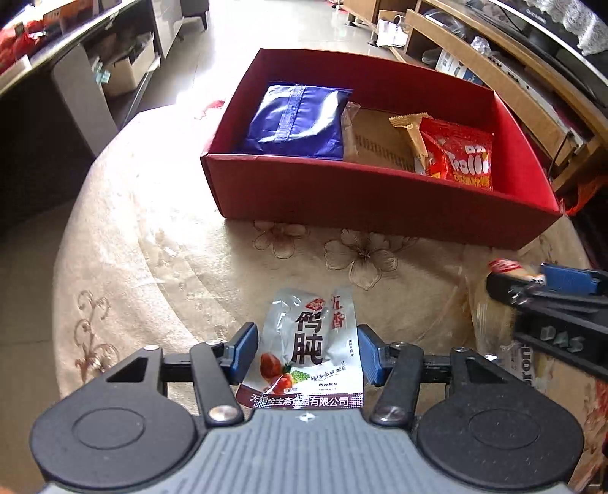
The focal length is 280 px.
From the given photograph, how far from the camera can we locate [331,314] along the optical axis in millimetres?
148

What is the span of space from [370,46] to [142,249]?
1.397m

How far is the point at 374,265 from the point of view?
0.209 m

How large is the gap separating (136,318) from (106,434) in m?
0.160

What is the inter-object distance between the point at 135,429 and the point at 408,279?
19.9 centimetres

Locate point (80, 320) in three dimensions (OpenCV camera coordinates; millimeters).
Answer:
(-185, 47, 174)

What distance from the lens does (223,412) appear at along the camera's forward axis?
6.0 cm

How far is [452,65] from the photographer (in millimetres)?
615

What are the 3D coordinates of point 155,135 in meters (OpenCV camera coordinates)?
(-0.167, -0.143, 0.259)

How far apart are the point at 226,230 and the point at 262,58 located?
190mm

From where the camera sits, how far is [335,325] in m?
0.145

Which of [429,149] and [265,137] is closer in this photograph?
[265,137]

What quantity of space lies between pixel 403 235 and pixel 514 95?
0.500 metres

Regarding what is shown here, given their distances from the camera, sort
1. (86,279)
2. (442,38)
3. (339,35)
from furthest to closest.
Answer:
(339,35) → (442,38) → (86,279)

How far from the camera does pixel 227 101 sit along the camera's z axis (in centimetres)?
18.1

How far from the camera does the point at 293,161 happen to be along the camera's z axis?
0.157 metres

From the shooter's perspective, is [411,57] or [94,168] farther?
[411,57]

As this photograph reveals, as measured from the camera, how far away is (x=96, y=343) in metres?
0.168

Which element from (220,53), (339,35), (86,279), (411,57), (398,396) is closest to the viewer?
(398,396)

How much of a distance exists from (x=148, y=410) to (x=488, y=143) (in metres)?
0.300

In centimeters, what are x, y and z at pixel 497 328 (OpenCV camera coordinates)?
(12.2, 4.1, 14.7)

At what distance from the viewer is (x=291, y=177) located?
0.169m

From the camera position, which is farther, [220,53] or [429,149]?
[220,53]
